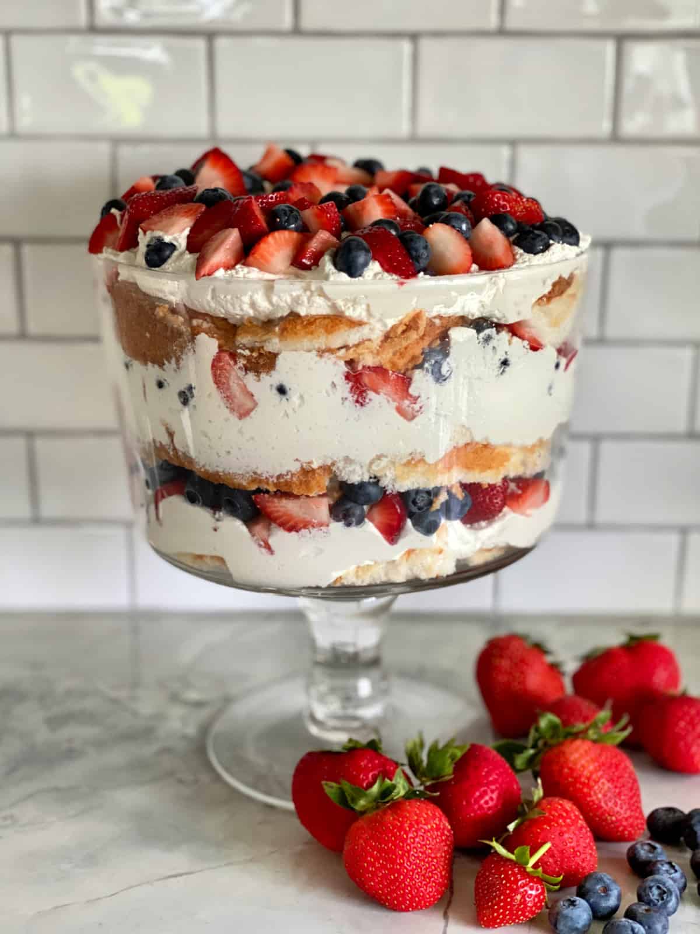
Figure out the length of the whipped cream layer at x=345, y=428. 7.9 inches
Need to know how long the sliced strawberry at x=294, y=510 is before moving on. 1.4 inches
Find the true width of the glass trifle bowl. 8.3 inches
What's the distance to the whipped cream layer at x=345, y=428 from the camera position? 29.2 inches
